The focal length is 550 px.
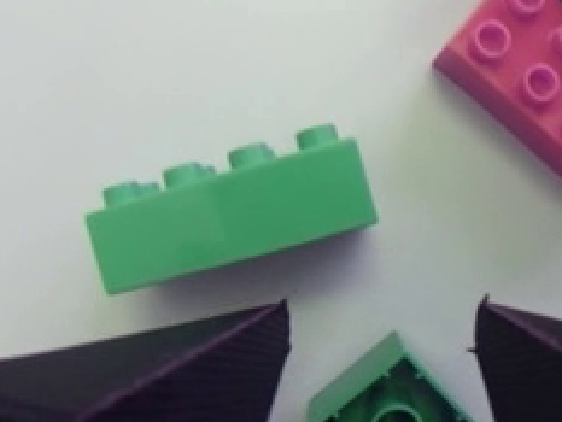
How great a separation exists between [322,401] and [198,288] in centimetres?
4.5

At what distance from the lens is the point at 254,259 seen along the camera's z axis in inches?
5.80

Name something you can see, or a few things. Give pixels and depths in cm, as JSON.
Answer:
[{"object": "pink eight-stud brick", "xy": [560, 85], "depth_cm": 12.0}, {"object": "small green brick", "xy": [391, 418], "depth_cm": 13.1}, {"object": "long green brick", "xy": [230, 213], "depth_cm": 11.6}]

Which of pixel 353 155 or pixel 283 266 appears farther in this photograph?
pixel 283 266

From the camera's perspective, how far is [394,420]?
0.131 m

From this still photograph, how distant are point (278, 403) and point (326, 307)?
0.032 meters

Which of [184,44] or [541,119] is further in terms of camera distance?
[184,44]

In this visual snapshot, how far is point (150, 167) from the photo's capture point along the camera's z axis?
0.149 meters

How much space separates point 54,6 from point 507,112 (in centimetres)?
13.5

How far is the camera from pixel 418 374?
0.124 m

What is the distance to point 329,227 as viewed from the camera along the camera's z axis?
114 mm

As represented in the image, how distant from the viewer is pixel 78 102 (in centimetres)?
15.0

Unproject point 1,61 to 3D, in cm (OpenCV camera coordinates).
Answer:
(-8.9, -4.4, 15.1)

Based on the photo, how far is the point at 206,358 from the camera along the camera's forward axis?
0.226 feet

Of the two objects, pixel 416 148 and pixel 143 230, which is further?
pixel 416 148

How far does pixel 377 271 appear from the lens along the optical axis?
0.475 ft

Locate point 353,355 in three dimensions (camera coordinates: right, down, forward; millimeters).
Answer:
(19, 40, 146)

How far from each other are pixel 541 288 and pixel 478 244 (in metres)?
0.023
